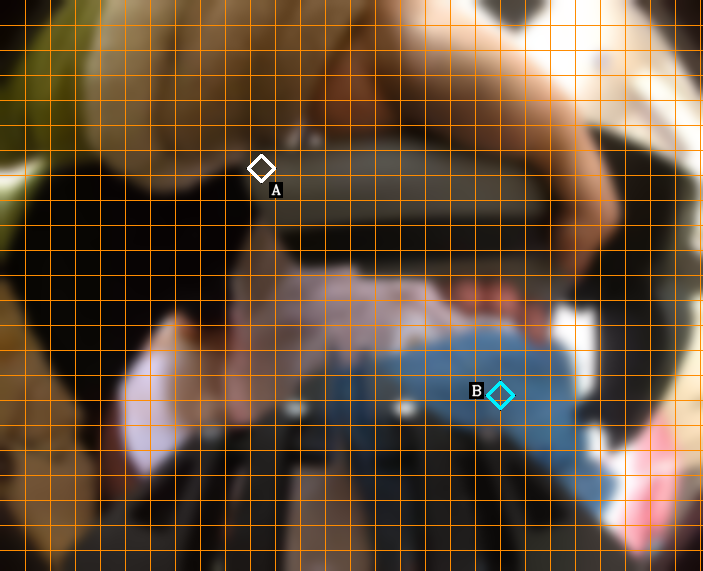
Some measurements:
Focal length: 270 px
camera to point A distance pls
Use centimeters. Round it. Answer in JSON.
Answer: {"result_cm": 7}
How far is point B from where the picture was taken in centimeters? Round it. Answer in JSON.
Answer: {"result_cm": 11}
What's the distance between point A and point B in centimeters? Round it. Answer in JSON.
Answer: {"result_cm": 14}
